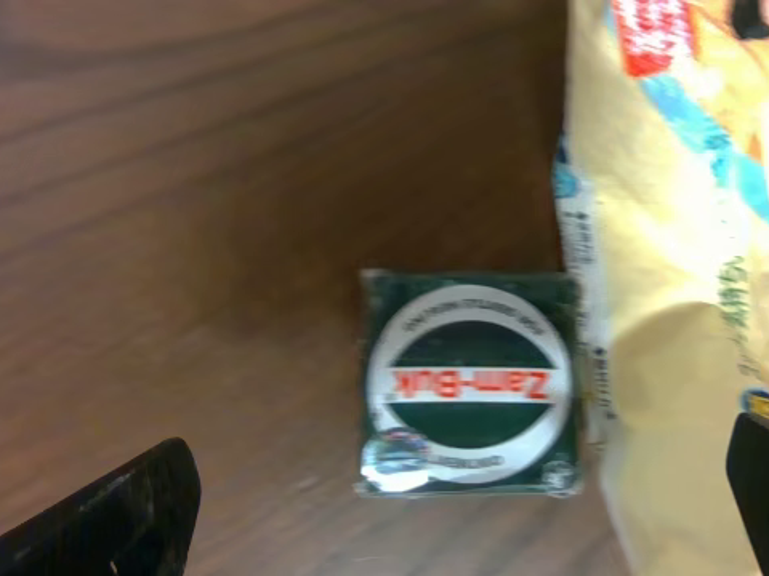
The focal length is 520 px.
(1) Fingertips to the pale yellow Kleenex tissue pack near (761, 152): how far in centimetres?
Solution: 11.9 cm
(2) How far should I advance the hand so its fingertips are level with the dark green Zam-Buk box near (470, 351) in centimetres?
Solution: 5.4 cm
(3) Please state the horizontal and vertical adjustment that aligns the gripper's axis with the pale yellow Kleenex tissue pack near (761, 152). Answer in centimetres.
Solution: right: 8.4 cm and up: 4.6 cm
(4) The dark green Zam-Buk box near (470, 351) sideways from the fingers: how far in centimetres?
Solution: right: 0.6 cm
